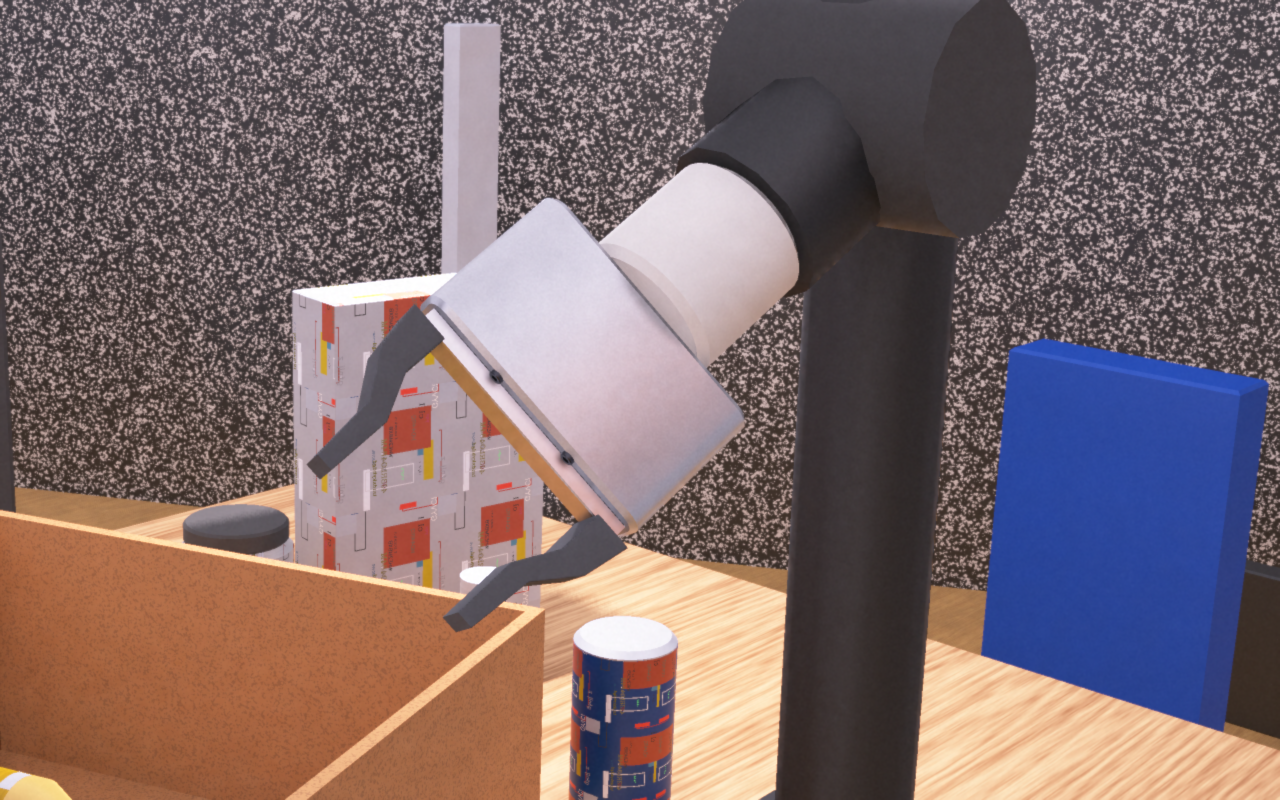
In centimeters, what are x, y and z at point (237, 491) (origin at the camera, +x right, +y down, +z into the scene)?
(-97.9, 22.3, 433.5)

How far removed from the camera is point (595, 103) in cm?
392.3

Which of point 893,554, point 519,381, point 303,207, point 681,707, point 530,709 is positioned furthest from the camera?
point 303,207

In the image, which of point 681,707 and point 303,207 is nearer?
point 681,707

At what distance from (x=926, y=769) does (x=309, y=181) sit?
312.5cm

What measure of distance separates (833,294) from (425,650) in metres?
0.43

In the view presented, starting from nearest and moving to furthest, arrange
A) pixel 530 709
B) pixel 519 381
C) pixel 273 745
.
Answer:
pixel 519 381 → pixel 530 709 → pixel 273 745

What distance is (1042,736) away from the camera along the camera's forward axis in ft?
4.22

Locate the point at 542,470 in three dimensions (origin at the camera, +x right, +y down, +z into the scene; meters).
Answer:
(-0.031, 0.023, 0.569)

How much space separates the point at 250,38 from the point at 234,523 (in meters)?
3.00

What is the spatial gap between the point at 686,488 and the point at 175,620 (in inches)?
118.18

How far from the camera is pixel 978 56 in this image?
60.0 centimetres

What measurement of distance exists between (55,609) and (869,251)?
667 millimetres

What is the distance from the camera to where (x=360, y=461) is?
1.19 metres

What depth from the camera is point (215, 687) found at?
111.9cm

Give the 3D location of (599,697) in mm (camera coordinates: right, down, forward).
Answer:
(-25, 184, 1104)

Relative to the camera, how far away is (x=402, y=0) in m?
3.96

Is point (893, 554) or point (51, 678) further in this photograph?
point (51, 678)

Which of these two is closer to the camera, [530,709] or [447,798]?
[447,798]

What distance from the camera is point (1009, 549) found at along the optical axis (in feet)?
6.69

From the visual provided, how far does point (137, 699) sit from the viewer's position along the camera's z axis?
1.14 metres

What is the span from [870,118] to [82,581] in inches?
28.69

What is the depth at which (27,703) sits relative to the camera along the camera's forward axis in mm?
1179
